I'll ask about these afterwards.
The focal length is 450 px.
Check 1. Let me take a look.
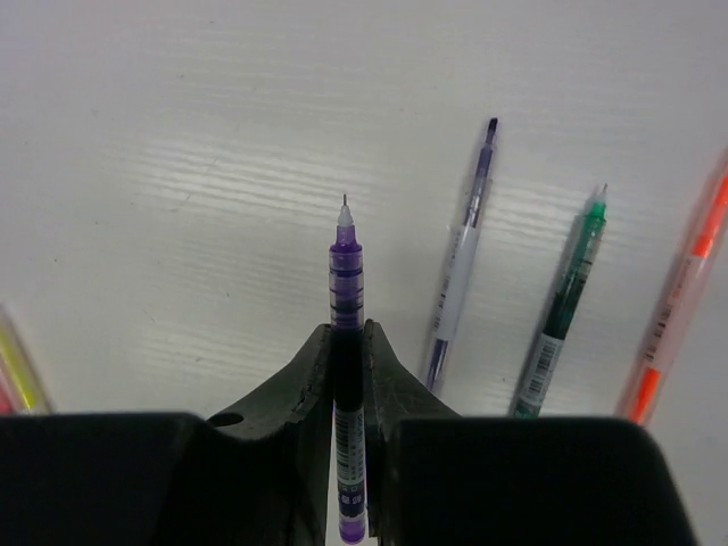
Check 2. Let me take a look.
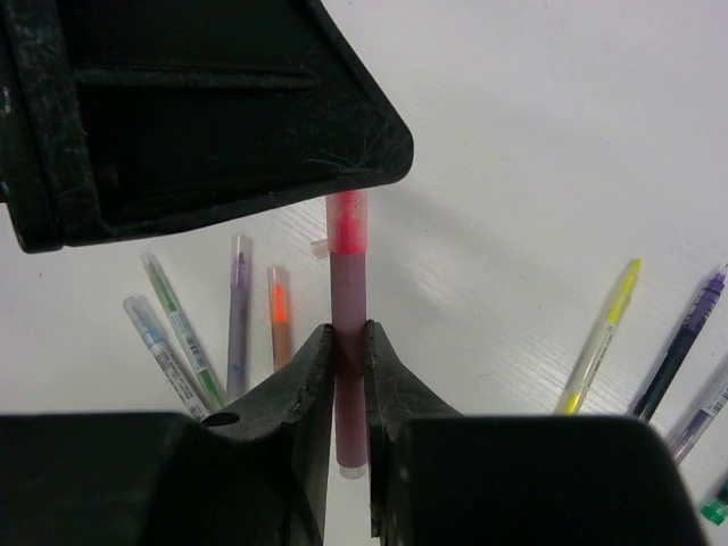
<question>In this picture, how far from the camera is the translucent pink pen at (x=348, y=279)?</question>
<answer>13.8 centimeters</answer>
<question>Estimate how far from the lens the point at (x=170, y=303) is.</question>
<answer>32.1 centimeters</answer>
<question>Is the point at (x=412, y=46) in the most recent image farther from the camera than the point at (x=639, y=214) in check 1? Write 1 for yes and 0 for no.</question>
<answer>1</answer>
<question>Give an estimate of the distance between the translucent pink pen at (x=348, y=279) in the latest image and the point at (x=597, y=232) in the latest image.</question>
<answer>21.4 centimeters</answer>
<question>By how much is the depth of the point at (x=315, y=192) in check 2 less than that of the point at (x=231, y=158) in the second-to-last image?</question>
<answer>9.2 centimeters</answer>
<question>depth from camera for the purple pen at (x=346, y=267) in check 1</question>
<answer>12.0 centimeters</answer>
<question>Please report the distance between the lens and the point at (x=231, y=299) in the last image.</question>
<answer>31.3 centimeters</answer>
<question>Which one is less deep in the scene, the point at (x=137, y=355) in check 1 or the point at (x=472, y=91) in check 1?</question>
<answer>the point at (x=472, y=91) in check 1</answer>
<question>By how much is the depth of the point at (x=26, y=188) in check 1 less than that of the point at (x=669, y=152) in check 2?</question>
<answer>7.7 centimeters</answer>
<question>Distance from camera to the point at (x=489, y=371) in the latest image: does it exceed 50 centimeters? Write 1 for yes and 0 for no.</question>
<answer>0</answer>
